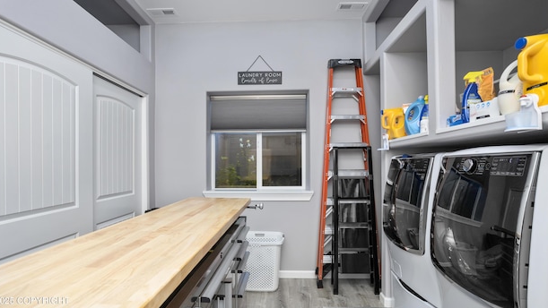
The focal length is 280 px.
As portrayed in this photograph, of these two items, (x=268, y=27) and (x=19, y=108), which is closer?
(x=19, y=108)

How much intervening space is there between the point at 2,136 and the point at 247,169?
83.3 inches

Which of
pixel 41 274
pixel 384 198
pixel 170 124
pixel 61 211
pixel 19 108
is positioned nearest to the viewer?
pixel 41 274

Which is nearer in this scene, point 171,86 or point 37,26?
point 37,26

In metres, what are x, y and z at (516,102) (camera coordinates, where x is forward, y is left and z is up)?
(1.07, -0.93, 0.20)

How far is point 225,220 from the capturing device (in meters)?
1.22

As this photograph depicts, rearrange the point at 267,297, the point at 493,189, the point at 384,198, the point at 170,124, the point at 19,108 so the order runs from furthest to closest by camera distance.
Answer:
the point at 170,124 > the point at 267,297 > the point at 384,198 > the point at 19,108 > the point at 493,189

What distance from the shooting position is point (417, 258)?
5.11 ft

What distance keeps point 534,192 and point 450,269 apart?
554mm

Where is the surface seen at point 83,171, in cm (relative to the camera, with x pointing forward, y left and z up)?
(193, 132, -12)

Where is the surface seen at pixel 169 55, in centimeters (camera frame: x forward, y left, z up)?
(305, 115, 108)

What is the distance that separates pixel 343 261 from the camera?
2.74 m

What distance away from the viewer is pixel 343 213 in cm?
276

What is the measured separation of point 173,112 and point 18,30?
5.32 feet

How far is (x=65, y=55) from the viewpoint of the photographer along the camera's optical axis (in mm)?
1773

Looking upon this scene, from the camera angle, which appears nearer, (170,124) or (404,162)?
(404,162)

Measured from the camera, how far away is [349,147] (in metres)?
2.76

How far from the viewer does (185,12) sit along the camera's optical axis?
9.22 feet

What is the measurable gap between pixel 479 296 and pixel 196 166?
2567 mm

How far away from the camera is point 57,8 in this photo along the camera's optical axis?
5.57 ft

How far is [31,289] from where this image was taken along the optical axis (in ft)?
1.81

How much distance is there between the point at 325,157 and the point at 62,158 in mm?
2166

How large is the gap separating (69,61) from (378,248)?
299cm
